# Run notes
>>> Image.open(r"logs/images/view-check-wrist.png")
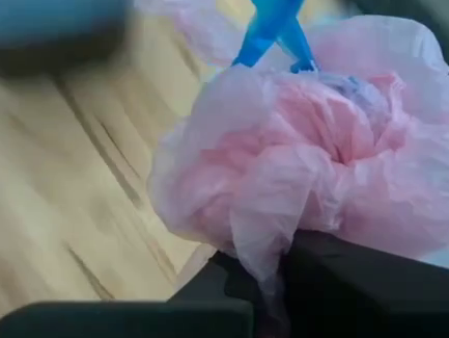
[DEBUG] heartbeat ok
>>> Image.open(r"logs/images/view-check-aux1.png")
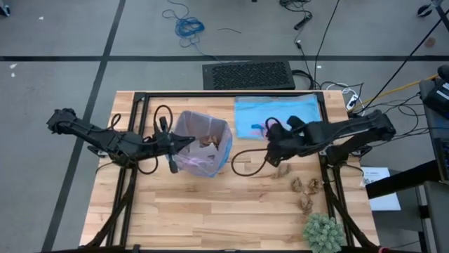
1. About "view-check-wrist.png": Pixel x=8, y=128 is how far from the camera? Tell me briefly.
Approximately 329 mm.
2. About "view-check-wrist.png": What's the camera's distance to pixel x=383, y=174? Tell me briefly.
102 mm.
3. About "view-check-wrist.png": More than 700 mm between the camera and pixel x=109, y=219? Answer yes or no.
No
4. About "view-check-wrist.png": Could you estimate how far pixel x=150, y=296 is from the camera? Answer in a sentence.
That's 318 mm.
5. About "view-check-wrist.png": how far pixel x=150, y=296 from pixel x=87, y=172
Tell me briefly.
approx 135 mm
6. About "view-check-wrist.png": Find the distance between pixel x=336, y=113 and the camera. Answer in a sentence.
Pixel x=336, y=113 sits about 106 mm away.
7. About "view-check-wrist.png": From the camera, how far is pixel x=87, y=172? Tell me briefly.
Approximately 334 mm.
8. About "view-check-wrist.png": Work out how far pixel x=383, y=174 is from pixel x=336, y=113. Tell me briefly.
approx 23 mm
